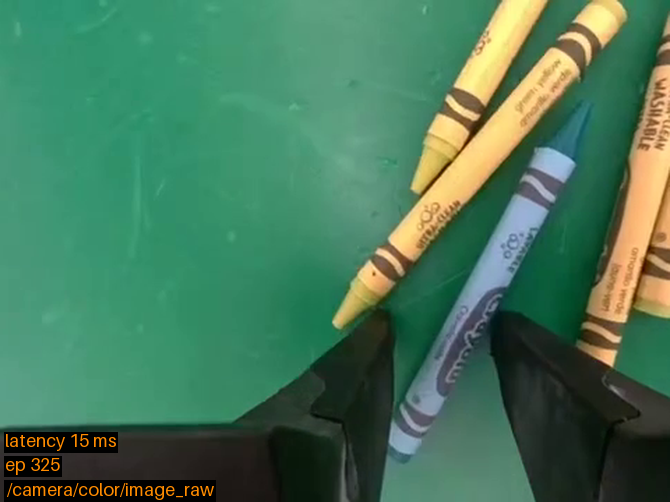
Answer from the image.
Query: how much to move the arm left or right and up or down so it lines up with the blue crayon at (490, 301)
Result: 0.009 m to the right, 0.012 m up
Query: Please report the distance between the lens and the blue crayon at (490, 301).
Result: 0.100 m
